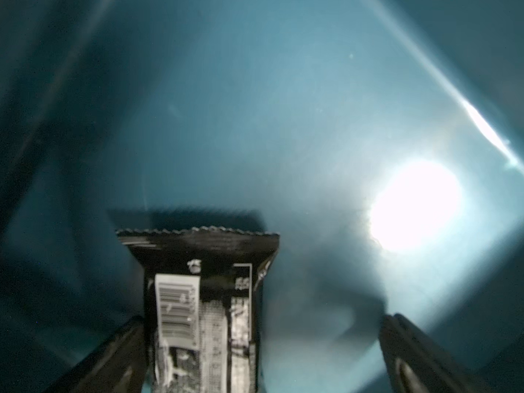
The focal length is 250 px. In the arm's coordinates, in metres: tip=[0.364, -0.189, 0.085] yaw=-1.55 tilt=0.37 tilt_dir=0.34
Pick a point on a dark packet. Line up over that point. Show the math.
Dark packet: at (205, 265)
Spot straight below the gripper: (265, 325)
Offset right in the picture ≈ -0.019 m
Offset up in the picture ≈ 0.025 m
Picture right, in the arm's axes = (cos(yaw), sin(yaw)) = (cos(-1.55), sin(-1.55)) = (0.021, -1.000)
Picture up, in the arm's axes = (-sin(yaw), cos(yaw)) = (1.000, 0.021)
Move = offset right × picture right + offset up × picture up = -0.019 × (0.021, -1.000) + 0.025 × (1.000, 0.021) = (0.025, 0.020) m
Goal = tip + move = (0.364, -0.189) + (0.025, 0.020) = (0.389, -0.169) m
Length of the move = √(0.025² + 0.020²) = 0.032 m
Already lined up (within 0.02 m)? 0.032 ≥ 0.02, so no
